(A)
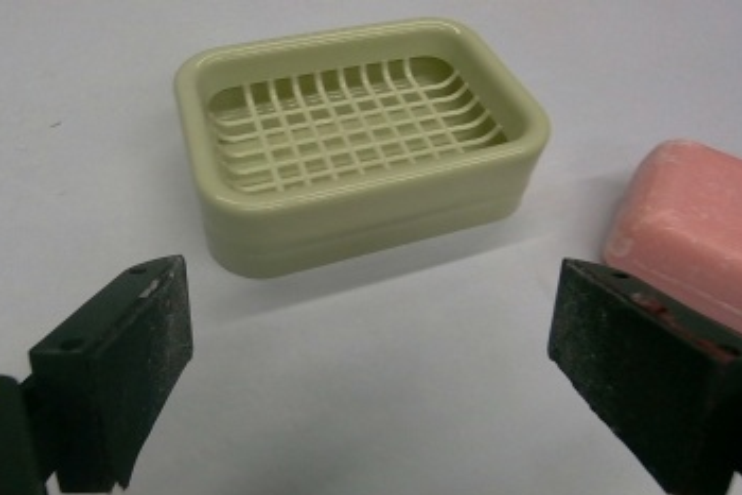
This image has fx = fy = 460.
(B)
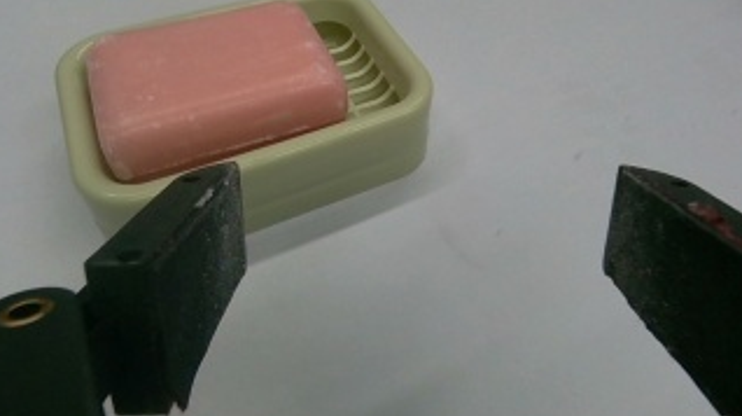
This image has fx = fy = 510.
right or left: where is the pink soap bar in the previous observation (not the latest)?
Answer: right
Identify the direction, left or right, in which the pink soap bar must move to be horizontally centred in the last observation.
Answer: right
